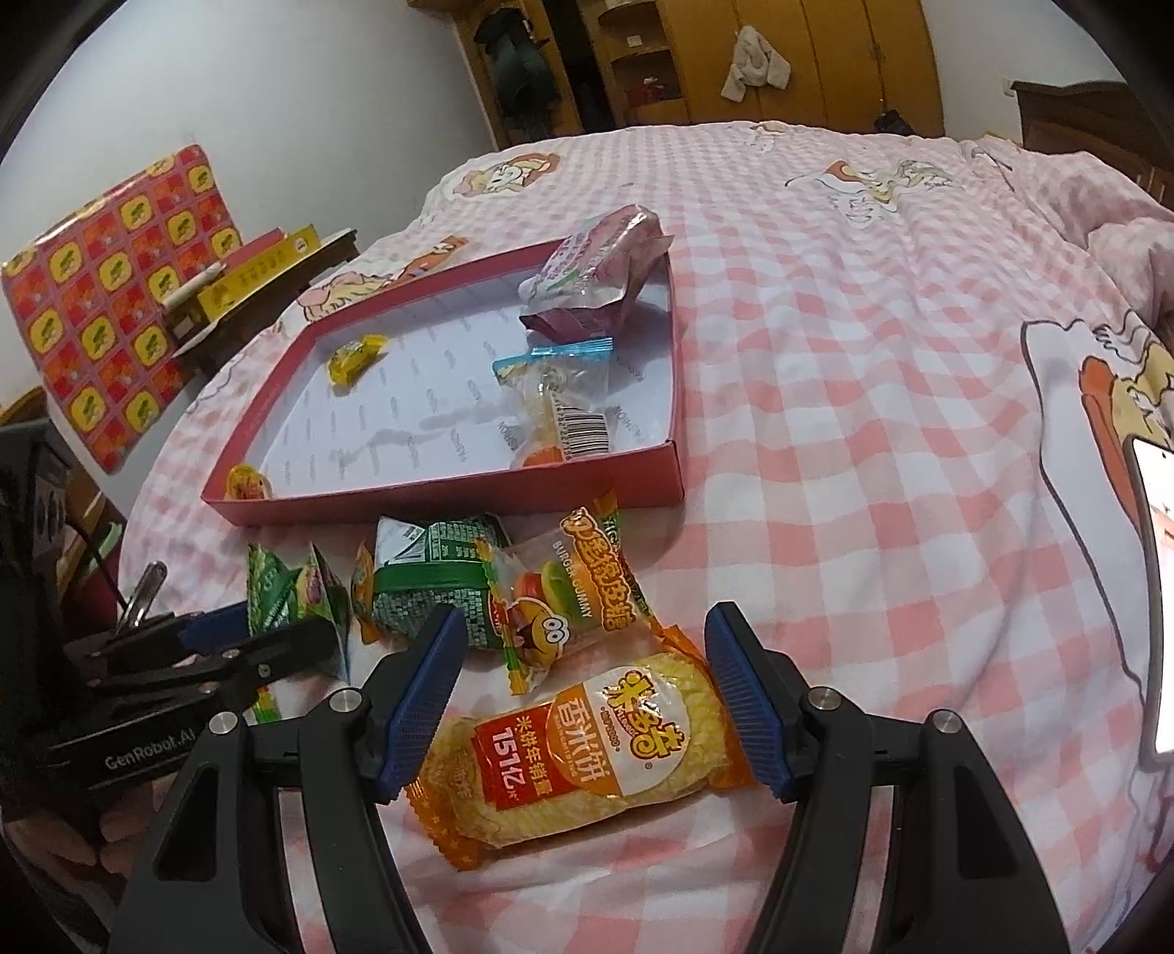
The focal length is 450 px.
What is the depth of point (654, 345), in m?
0.209
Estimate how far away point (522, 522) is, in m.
0.170
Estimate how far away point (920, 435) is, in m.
0.136
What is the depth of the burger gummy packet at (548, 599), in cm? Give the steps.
True size ~ 4.2 cm
Edges: (497, 616), (631, 573)
Apparent size = sqrt((631 - 497)**2 + (616 - 573)**2) = 141 px
Distance = focal length * true size / apparent size = 450 * 4.2 / 141 = 13.4 cm
